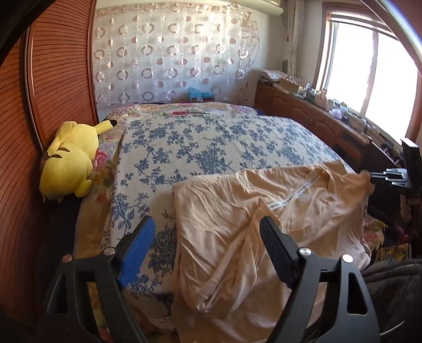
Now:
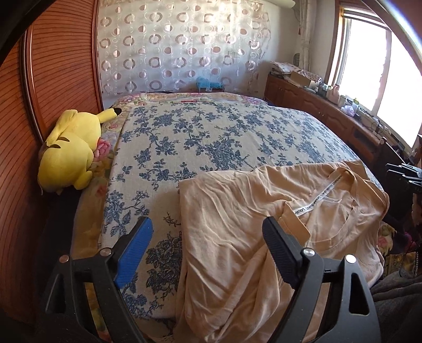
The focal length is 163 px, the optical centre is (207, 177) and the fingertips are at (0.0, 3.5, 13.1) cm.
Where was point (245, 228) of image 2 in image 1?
[226, 219]
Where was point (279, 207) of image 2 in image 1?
[256, 202]
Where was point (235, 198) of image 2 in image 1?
[218, 196]
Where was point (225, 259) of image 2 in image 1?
[211, 242]
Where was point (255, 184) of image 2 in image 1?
[235, 185]
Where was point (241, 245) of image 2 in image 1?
[224, 232]
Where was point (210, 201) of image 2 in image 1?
[198, 198]
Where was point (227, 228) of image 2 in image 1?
[212, 219]
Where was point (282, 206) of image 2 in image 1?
[258, 202]
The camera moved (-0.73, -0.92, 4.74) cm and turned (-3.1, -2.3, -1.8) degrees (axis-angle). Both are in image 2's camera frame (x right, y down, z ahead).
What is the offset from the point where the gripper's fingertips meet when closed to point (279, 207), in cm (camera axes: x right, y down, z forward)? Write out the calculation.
In image 1: (256, 202)
Lens distortion: too large to triangulate
Estimated depth: about 18.4 cm
Right of the camera: about 8.9 cm
Down from the camera: about 3.6 cm
Offset = (right, down, depth) - fingertips = (8.9, 3.6, 18.4) - (0.0, 3.5, 13.1) = (8.9, 0.1, 5.3) cm
Between the fingers? no
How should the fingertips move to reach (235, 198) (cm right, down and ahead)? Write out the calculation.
In image 1: (218, 196)
Lens distortion: too large to triangulate
Estimated depth: about 18.7 cm
Right of the camera: about 3.4 cm
Down from the camera: about 2.4 cm
Offset = (right, down, depth) - fingertips = (3.4, 2.4, 18.7) - (0.0, 3.5, 13.1) = (3.4, -1.1, 5.6) cm
Between the fingers? no
